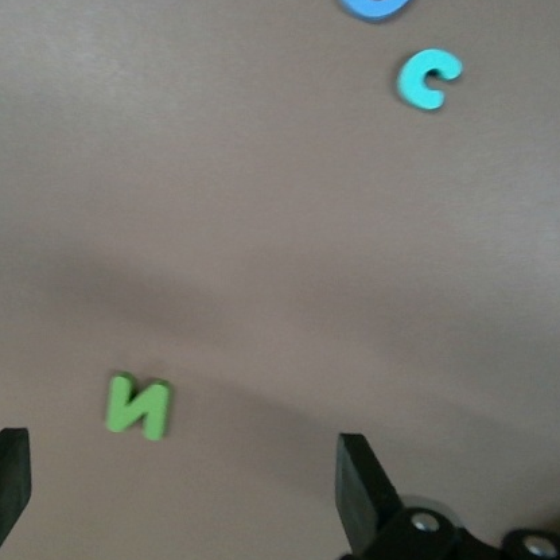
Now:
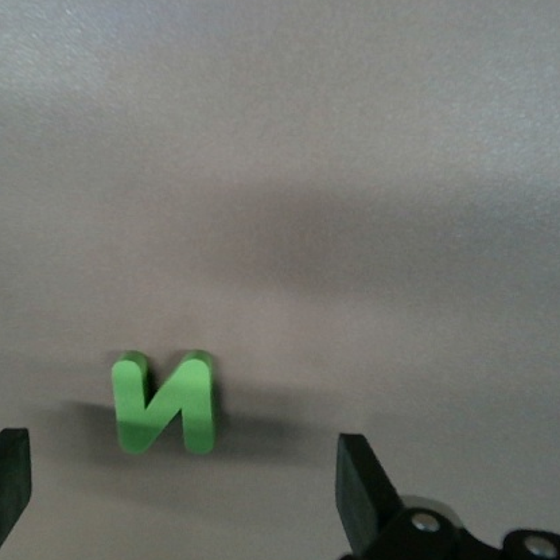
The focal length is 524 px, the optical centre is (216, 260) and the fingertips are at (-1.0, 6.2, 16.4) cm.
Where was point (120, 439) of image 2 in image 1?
[107, 422]
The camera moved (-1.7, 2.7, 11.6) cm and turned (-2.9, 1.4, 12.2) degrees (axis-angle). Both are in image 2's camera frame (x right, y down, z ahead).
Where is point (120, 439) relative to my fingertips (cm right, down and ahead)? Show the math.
In image 1: (107, 422)
Lens distortion: small
Corrected for the turn = (107, 422) rotated by (2.9, -1.4, -12.2) degrees = (129, 415)
Disparity in y = 415 − 439 = -24 px
Pixels from centre = 415 − 260 = 155 px
Depth = (focal length × move down − pixels from centre × move ahead) / disparity = (524 × 2.7 − 155 × 11.6) / (-24) = (1414.8 − 1798) / (-24) = -383.2 / (-24) = 16.0 cm
Right of the camera = (x − centre x) × depth / focal length = (120 − 216) × 16.0 / 524 = -2.9 cm
Down from the camera = (y − centre y) × depth / focal length = (439 − 260) × 16.0 / 524 = 5.5 cm
Offset = (right, down, depth) − fingertips = (-2.9, 5.5, 16.0) − (-1.0, 6.2, 16.4) = (-1.9, -0.7, -0.4) cm
If I closed now, would that point be between the fingertips? yes
